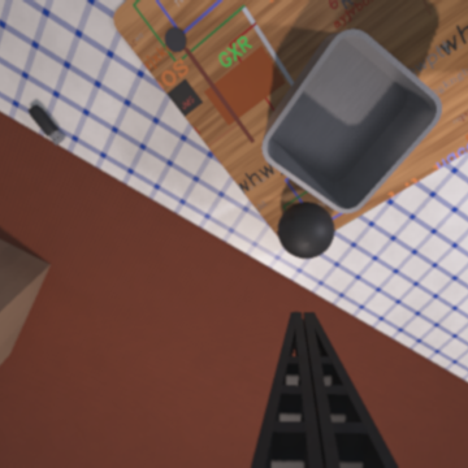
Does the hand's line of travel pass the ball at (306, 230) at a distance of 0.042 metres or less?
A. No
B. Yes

A

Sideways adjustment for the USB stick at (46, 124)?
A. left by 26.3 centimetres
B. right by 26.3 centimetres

A

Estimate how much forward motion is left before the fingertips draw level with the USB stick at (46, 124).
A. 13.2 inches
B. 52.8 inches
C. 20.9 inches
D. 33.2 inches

A

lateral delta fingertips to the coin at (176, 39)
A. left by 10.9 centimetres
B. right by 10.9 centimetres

A

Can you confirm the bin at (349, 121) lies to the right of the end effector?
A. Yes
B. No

A

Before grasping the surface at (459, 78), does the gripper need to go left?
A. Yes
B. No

B

